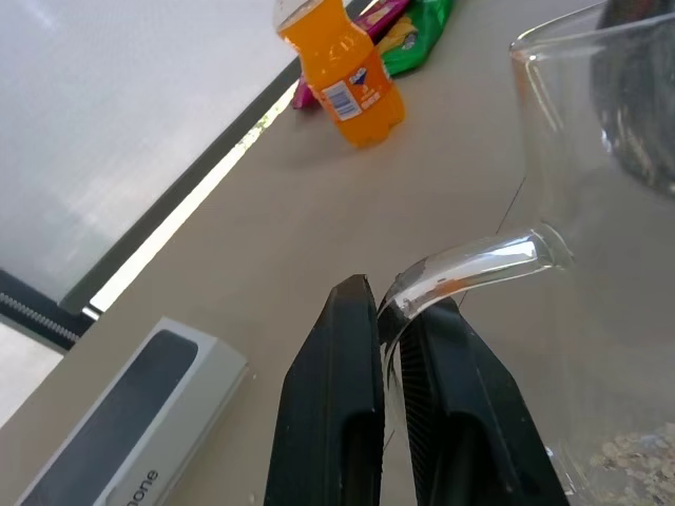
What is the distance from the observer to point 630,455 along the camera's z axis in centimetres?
12.3

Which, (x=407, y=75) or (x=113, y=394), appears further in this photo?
(x=407, y=75)

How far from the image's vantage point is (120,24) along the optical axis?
54.9cm

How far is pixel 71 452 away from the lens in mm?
248

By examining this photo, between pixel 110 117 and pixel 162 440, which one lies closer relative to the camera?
pixel 162 440

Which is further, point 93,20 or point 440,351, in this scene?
point 93,20

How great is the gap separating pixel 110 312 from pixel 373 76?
0.354 m

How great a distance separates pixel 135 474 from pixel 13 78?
51.7cm

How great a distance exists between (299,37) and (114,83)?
37.7 cm

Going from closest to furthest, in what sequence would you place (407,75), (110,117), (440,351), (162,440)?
(440,351), (162,440), (407,75), (110,117)

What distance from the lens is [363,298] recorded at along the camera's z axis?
0.252 feet

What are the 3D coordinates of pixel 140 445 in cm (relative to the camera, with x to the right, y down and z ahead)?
(-10.1, 9.8, 21.2)

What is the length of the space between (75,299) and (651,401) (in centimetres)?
62.3

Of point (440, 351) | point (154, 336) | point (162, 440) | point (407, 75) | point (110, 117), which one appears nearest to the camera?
point (440, 351)

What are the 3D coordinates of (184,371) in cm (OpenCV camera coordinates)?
(-8.7, 6.6, 23.5)

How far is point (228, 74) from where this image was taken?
65.6cm

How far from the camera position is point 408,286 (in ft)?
0.256

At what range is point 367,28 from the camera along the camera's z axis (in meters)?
0.443

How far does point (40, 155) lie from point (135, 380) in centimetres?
41.3

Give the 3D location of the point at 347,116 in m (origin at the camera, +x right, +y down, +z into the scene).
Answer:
(0.008, -0.117, 0.347)

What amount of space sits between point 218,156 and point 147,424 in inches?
20.14

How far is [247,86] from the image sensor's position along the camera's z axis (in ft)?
2.232

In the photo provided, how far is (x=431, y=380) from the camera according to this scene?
0.065 meters
